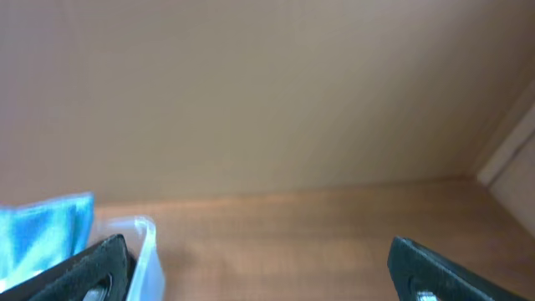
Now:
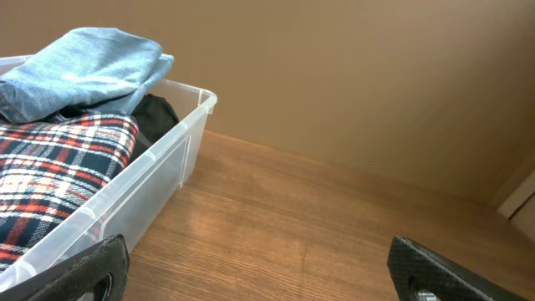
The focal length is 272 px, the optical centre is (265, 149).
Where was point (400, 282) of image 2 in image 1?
on the gripper
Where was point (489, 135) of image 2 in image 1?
[454, 123]
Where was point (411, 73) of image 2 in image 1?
[354, 95]
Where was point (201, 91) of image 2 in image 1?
[137, 226]
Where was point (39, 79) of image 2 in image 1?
out of view
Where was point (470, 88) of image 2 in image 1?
[422, 89]
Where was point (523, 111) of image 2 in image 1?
[485, 92]
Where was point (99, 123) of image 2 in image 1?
out of view
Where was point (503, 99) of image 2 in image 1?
[461, 88]
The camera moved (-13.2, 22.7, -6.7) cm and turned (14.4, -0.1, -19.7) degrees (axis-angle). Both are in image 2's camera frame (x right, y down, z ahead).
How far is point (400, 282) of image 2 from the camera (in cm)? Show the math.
Match in image 1: it moves with the camera, so can't triangulate
Depth ≈ 8.9 cm
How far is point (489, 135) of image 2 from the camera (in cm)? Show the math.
Match in image 1: (454, 123)
Lens distortion: small
With the camera's turn undone = (454, 123) rotated by (-14.4, 0.1, 19.7) degrees = (448, 259)
Parallax in y = 259 − 135 = 124 px
Pixels from centre = 259 − 149 = 110 px
Depth = (focal length × move down − pixels from centre × move ahead) / parallax = (272 × 22.7 − 110 × (-6.7)) / 124 = (6174.4 − (-737)) / 124 = 6911.4 / 124 = 55.7 cm
